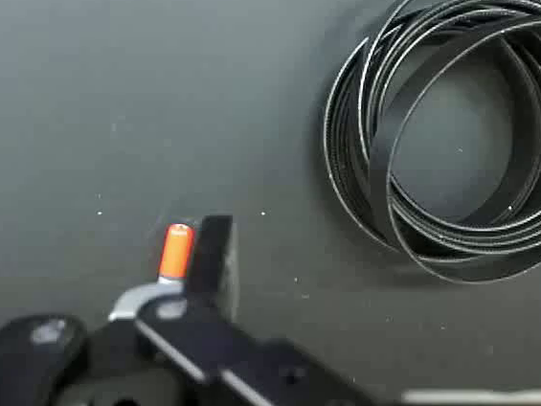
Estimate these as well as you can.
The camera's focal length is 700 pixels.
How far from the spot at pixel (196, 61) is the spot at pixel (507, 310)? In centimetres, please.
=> The direct distance between the spot at pixel (507, 310) and the spot at pixel (196, 61) works out to 33.0 cm.
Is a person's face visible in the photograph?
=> No, there is no face visible in the photograph.
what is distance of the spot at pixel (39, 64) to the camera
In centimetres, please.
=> The spot at pixel (39, 64) has a depth from the camera of 49.2 cm.
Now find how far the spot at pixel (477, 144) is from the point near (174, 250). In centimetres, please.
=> Between the point near (174, 250) and the spot at pixel (477, 144), the distance is 25.0 cm.
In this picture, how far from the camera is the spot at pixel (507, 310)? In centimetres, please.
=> From where the picture was taken, the spot at pixel (507, 310) is about 59.1 cm away.
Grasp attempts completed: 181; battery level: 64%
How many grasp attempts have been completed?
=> 181 grasp attempts
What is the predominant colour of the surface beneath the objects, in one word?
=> Grey
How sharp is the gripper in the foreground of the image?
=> Somewhat blurred
